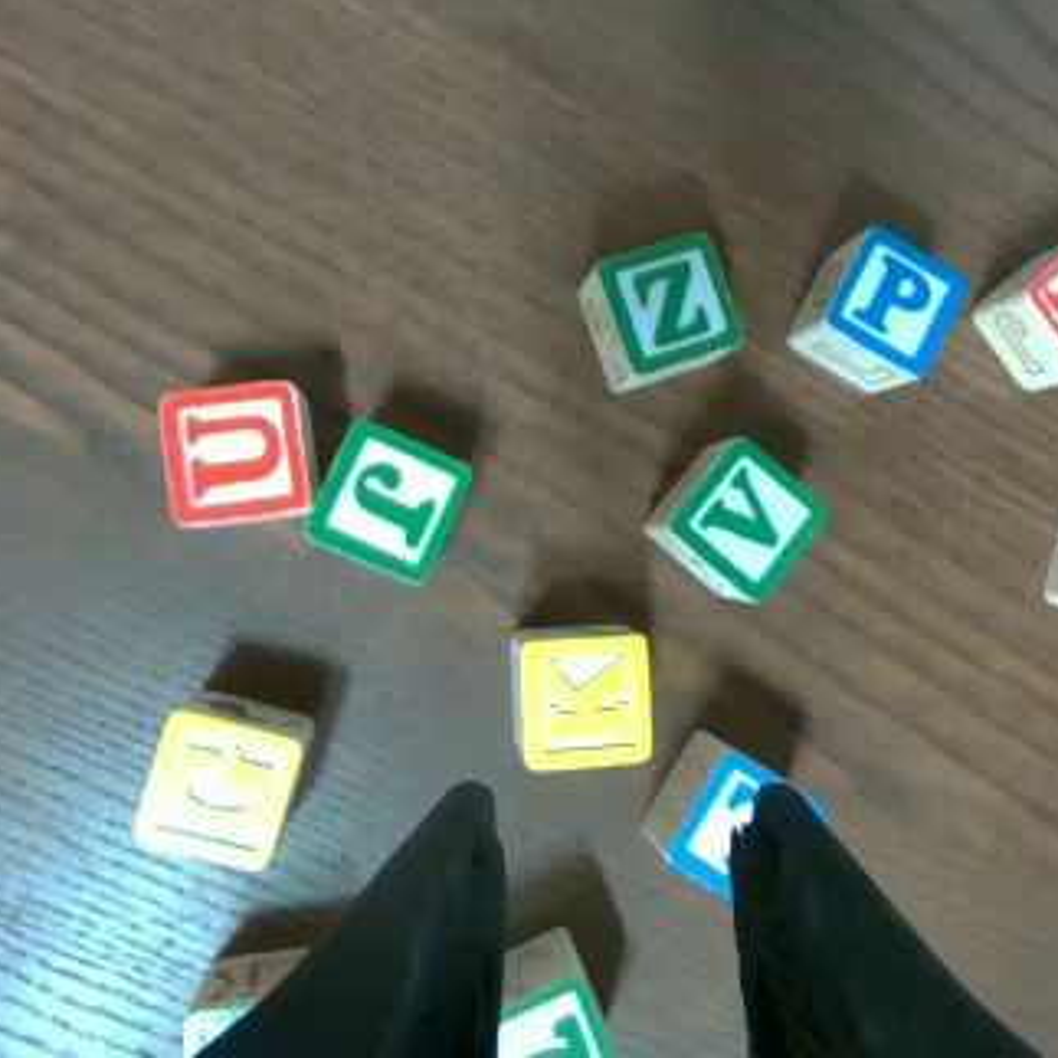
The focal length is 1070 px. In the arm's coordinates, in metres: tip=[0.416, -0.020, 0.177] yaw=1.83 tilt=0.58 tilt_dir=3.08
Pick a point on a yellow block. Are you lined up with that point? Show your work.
Yellow block: at (584, 676)
Spot straight below the gripper: (463, 661)
Offset right in the image ≈ 0.027 m
Offset up in the image ≈ -0.001 m
Image right, in the arm's axes = (cos(yaw), sin(yaw)) = (cos(1.83), sin(1.83)) = (-0.256, 0.967)
Image up, in the arm's axes = (-sin(yaw), cos(yaw)) = (-0.967, -0.256)
Move = offset right × image right + offset up × image up = 0.027 × (-0.256, 0.967) + (-0.001) × (-0.967, -0.256) = (-0.006, 0.026) m
Goal = tip + move = (0.416, -0.020) + (-0.006, 0.026) = (0.410, 0.006) m
Distance to move = √((-0.006)² + 0.026²) = 0.027 m
Lined up (within 0.02 m)? 0.027 ≥ 0.02, so no
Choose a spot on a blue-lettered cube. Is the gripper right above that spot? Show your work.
Blue-lettered cube: at (889, 293)
Spot straight below the gripper: (463, 661)
Offset right in the image ≈ 0.103 m
Offset up in the image ≈ 0.094 m
Image right, in the arm's axes = (cos(yaw), sin(yaw)) = (cos(1.83), sin(1.83)) = (-0.256, 0.967)
Image up, in the arm's axes = (-sin(yaw), cos(yaw)) = (-0.967, -0.256)
Move = offset right × image right + offset up × image up = 0.103 × (-0.256, 0.967) + 0.094 × (-0.967, -0.256) = (-0.117, 0.076) m
Goal = tip + move = (0.416, -0.020) + (-0.117, 0.076) = (0.299, 0.056) m
Distance to move = √((-0.117)² + 0.076²) = 0.140 m
Lined up (within 0.02 m)? 0.140 ≥ 0.02, so no
